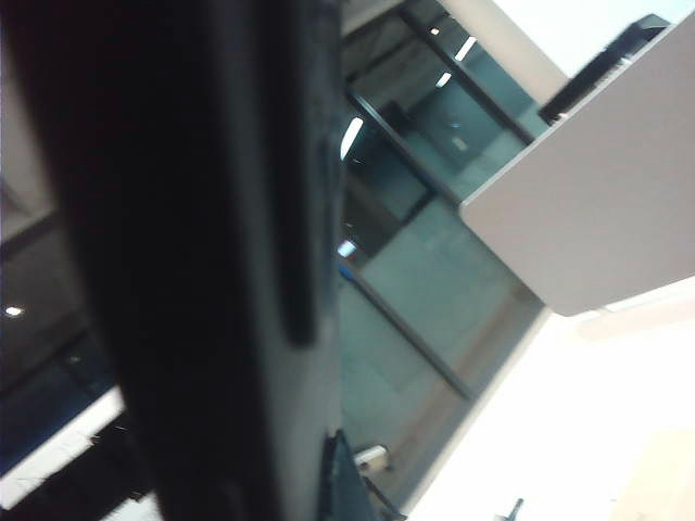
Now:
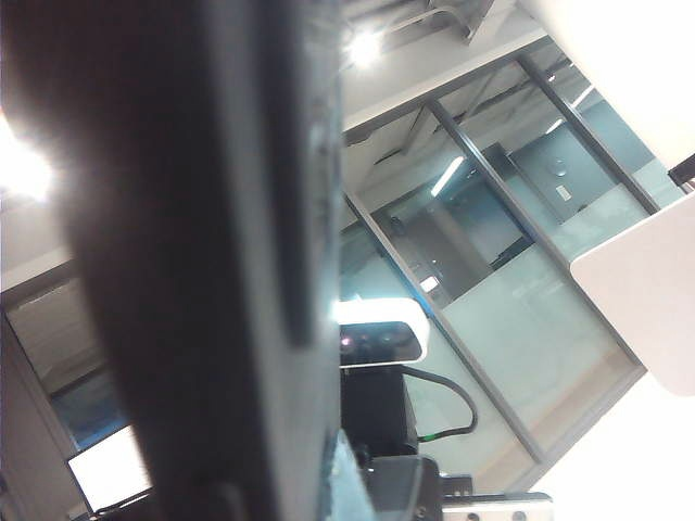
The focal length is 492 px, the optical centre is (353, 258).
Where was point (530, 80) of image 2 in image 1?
[415, 35]
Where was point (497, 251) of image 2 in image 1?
[406, 207]
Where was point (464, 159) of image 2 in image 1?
[362, 120]
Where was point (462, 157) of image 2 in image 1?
[359, 119]
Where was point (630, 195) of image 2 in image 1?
[517, 139]
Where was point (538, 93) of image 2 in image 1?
[423, 47]
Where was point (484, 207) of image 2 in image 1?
[388, 166]
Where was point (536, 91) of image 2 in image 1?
[422, 45]
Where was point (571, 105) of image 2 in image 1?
[455, 57]
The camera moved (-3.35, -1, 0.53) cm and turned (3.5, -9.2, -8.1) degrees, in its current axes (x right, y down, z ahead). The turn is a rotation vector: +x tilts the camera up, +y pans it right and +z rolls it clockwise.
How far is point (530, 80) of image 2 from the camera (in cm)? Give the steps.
Match in image 1: (415, 35)
Lens distortion: small
Corrected for the turn = (415, 35) rotated by (-3.5, 9.2, 8.1) degrees = (524, 79)
Disparity in x = 524 − 530 = -6 px, too small to triangulate
Depth ≈ 409.8 cm
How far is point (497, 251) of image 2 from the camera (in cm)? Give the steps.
Match in image 1: (406, 207)
Lens distortion: small
Corrected for the turn = (406, 207) rotated by (-3.5, 9.2, 8.1) degrees = (492, 250)
Disparity in x = 492 − 497 = -5 px, too small to triangulate
Depth ≈ 362.8 cm
